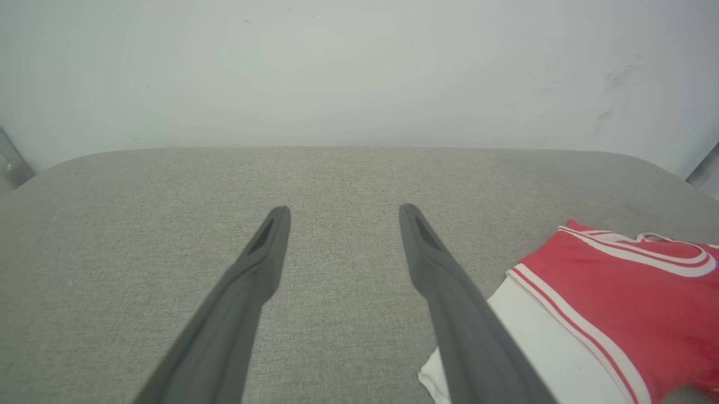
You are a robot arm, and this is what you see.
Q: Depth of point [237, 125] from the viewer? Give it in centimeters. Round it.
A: approx. 59 centimeters
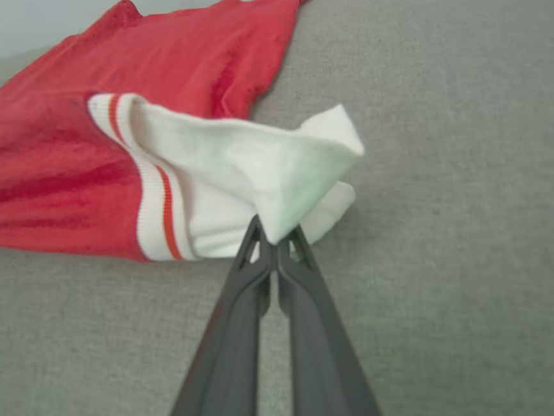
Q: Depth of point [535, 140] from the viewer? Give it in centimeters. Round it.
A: approx. 18 centimeters
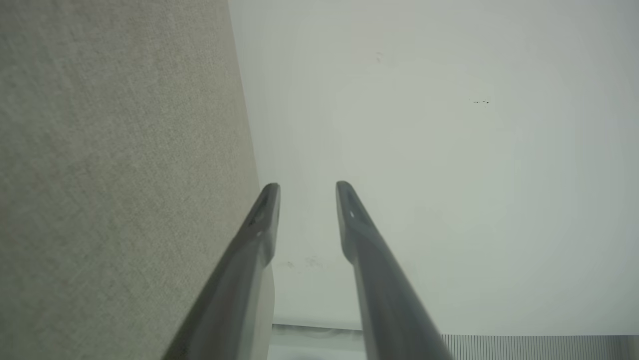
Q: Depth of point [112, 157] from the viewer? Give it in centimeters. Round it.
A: approx. 14 centimeters
